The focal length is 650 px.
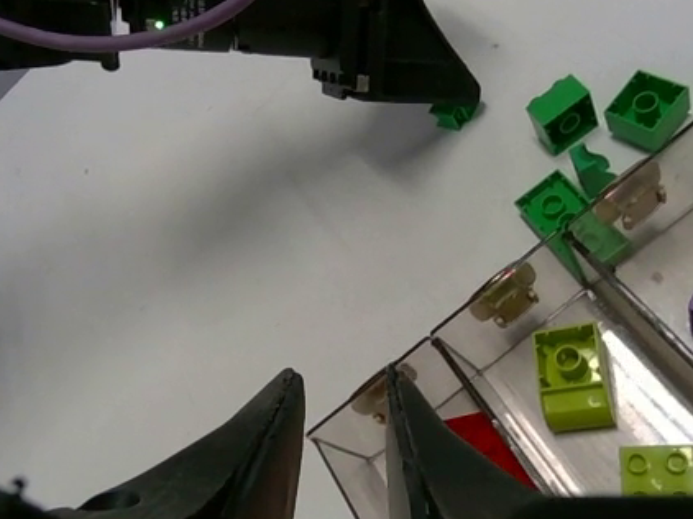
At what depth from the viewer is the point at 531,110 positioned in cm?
37.6

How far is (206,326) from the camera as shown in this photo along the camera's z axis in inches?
18.66

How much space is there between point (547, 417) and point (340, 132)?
0.273m

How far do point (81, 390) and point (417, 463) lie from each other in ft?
1.585

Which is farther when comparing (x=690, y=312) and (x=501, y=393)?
(x=501, y=393)

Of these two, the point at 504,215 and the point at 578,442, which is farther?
the point at 504,215

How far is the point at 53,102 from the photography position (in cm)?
74.3

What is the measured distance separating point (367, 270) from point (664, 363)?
0.622 feet

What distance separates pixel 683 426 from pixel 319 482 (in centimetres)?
20.1

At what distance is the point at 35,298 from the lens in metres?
0.599

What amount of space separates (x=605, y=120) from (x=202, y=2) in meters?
0.237

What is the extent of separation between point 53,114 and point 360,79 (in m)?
0.493

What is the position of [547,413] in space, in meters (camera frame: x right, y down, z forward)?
(0.098, 0.075, 0.304)

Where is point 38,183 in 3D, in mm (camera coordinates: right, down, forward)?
(-318, -78, 684)

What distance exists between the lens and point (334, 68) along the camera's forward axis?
0.377 meters

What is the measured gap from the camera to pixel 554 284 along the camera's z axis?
32.6 cm

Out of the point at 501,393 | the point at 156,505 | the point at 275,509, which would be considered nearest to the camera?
the point at 156,505

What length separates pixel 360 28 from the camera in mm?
360

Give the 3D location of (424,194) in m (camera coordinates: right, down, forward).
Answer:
(0.052, -0.042, 0.427)

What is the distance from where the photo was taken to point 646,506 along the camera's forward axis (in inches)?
1.29

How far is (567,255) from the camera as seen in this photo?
31.4 cm

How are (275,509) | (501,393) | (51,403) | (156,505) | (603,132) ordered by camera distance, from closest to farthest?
(156,505) → (275,509) → (501,393) → (603,132) → (51,403)

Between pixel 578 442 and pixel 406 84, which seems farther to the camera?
pixel 406 84
